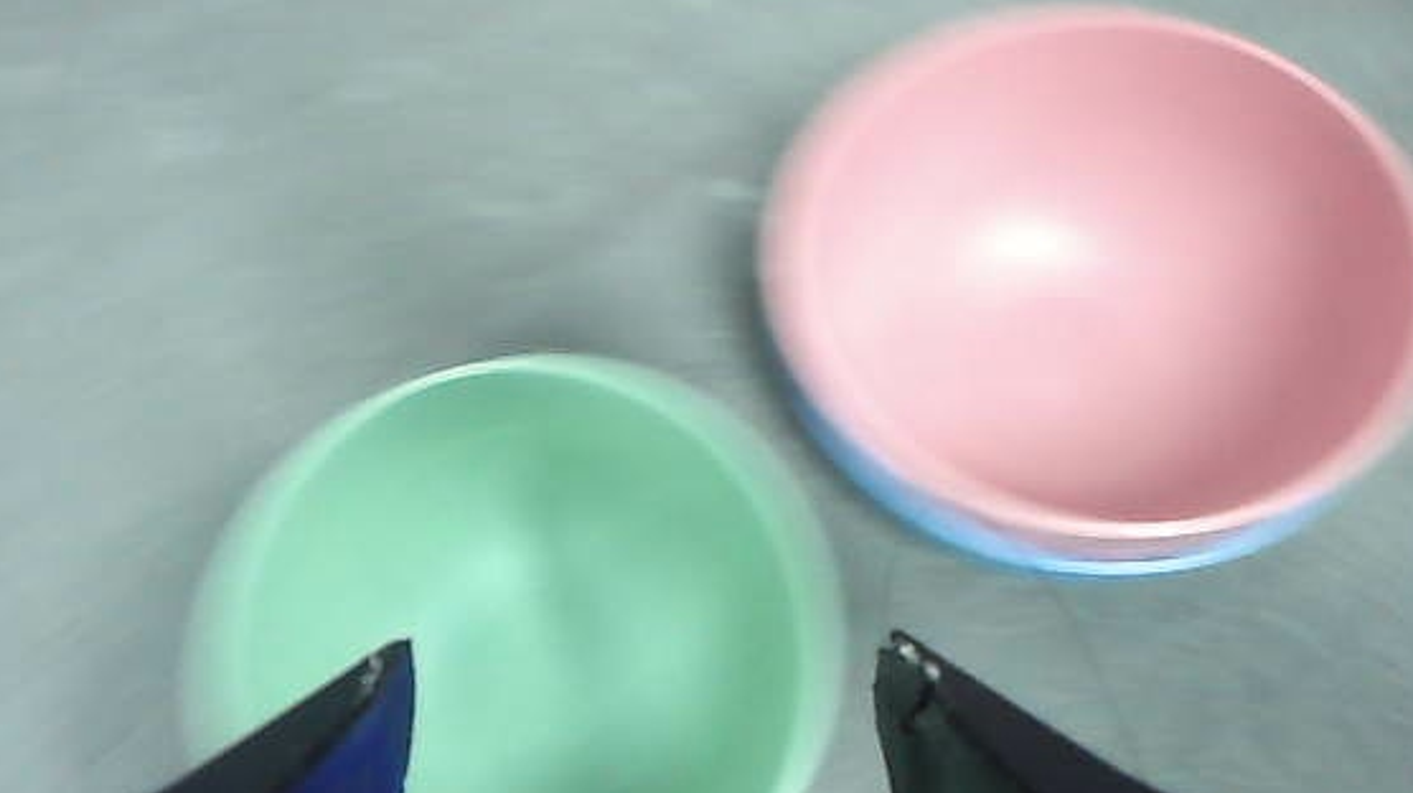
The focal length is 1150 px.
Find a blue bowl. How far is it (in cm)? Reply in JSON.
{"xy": [936, 522], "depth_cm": 31.5}
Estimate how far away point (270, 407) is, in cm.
39.7
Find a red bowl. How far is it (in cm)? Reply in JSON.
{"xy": [1099, 275], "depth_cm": 36.2}
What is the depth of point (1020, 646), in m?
0.34
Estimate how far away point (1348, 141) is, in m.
0.30
